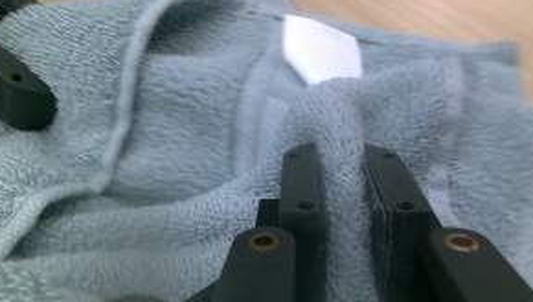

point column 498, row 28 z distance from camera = 16 cm.
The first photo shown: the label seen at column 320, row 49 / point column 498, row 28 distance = 7 cm.
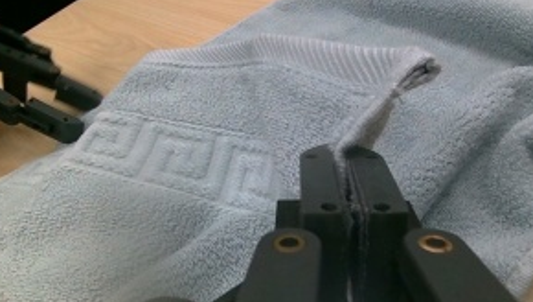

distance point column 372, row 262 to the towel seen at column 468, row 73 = 19 cm.
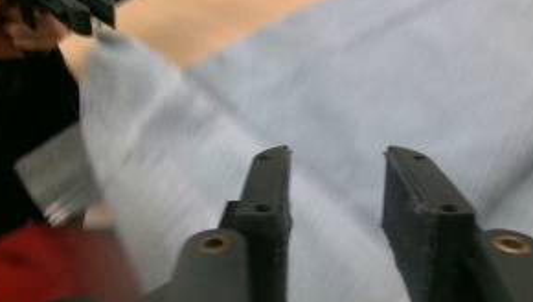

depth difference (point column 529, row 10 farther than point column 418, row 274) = 21 cm.
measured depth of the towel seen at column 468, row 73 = 27 cm.
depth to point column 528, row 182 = 20 cm.
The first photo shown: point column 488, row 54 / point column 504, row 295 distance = 13 cm.
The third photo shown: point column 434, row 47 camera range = 30 cm.
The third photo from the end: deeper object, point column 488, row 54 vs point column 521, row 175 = Point column 488, row 54.
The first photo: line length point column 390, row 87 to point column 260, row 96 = 5 cm.
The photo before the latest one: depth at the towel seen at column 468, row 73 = 23 cm.
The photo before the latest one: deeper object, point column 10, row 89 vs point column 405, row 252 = Point column 10, row 89.
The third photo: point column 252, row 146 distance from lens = 28 cm.
